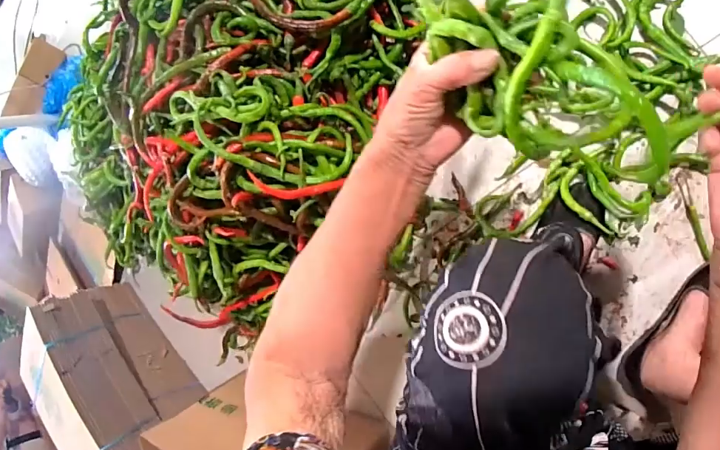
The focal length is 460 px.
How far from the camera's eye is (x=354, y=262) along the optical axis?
350 mm

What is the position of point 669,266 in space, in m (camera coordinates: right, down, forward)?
(0.435, 0.055, 0.535)

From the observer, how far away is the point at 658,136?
21.6cm

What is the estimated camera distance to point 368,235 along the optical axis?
1.152 ft

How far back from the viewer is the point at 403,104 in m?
0.329

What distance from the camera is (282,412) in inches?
11.89

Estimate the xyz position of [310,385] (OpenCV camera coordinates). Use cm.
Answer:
(-4.1, 12.1, 33.1)

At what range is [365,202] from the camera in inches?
13.74

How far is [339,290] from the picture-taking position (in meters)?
0.348

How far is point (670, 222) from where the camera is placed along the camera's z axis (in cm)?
52.6

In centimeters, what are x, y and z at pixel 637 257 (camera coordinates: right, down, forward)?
(38.7, 4.3, 55.1)

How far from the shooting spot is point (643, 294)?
1.814ft
